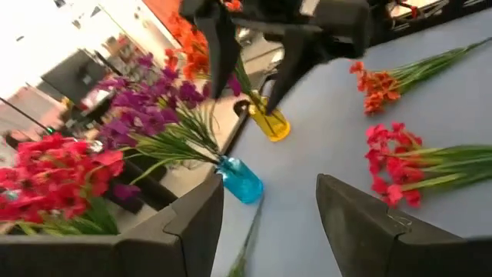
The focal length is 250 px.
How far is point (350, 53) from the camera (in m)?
0.223
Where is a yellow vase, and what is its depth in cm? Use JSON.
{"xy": [274, 124], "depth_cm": 58.7}
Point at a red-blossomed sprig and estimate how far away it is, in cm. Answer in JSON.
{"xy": [419, 168], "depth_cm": 33.2}
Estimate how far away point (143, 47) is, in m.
5.480
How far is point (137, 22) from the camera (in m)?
5.299
